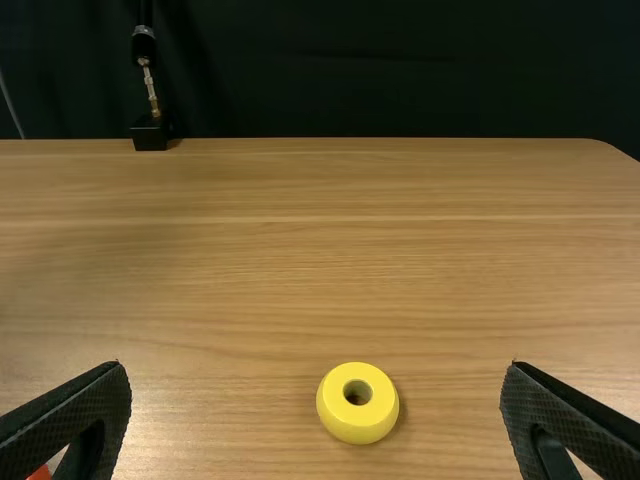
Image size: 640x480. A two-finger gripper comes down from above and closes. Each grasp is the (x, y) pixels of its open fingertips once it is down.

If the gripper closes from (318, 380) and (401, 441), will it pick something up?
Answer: Yes

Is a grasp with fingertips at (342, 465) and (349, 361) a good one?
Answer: Yes

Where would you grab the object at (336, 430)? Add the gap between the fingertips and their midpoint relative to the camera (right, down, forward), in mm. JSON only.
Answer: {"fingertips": [[299, 400], [415, 421]], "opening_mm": 71, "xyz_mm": [26, 103, 234]}

